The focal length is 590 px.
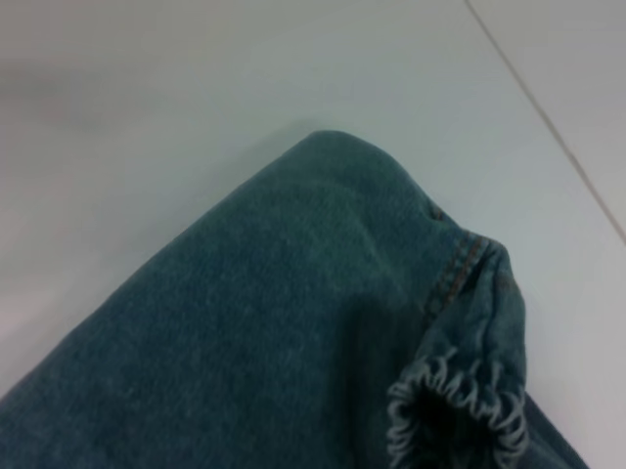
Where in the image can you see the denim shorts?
[294,323]

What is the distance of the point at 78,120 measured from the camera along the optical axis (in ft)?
0.866

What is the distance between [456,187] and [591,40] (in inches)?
7.13

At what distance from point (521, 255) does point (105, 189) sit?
21.0 cm

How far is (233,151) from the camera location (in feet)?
0.927

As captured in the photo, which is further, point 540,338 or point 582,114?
point 582,114

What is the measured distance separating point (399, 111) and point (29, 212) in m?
0.192

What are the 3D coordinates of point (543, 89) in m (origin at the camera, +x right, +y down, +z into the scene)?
(0.140, -0.092, 0.374)

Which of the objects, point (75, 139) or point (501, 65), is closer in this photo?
point (75, 139)

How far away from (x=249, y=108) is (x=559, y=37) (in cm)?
23.3

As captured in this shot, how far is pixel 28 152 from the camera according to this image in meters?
0.251

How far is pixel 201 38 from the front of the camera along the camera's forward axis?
0.304 meters

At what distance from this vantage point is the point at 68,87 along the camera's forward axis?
269 millimetres

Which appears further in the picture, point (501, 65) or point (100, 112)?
point (501, 65)

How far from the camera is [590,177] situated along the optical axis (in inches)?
14.00

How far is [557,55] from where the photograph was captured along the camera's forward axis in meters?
0.392

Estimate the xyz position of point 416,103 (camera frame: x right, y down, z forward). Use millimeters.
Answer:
(55, -75, 334)

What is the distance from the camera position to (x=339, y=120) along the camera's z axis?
312 millimetres
